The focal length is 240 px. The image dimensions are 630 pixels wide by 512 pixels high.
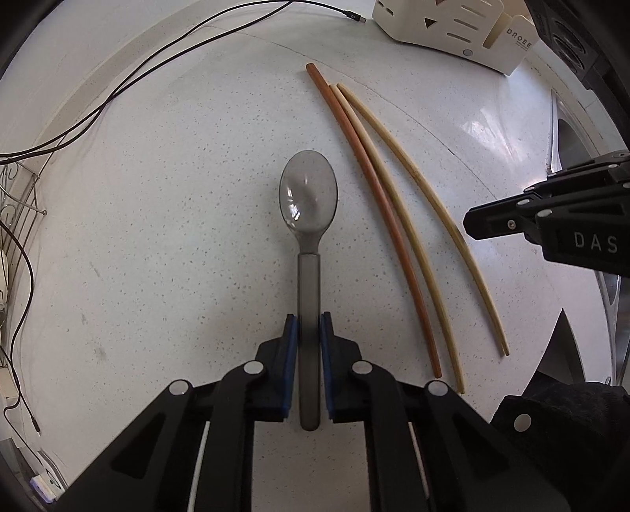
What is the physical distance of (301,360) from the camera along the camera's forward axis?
0.120 metres

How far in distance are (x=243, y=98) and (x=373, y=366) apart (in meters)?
0.199

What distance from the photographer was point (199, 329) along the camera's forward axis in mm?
131

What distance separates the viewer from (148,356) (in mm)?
127

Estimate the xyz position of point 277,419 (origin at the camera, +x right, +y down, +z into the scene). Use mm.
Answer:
(-11, 50, 65)

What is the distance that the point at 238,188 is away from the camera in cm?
14.3

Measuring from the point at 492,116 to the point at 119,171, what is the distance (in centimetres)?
36.0

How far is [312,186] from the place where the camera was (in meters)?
0.132

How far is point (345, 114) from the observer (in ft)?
0.483

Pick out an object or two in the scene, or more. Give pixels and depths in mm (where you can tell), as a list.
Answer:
- spoon (308, 220): 129 mm
- organizer (445, 23)

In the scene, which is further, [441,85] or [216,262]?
[441,85]

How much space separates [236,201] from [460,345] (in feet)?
0.571

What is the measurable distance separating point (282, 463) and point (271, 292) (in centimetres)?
11.8

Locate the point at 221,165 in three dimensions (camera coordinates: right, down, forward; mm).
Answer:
(-61, -67, 145)

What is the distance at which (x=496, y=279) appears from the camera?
0.460 feet

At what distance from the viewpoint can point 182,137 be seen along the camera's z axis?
0.148 metres

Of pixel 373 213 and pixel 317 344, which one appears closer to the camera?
pixel 317 344
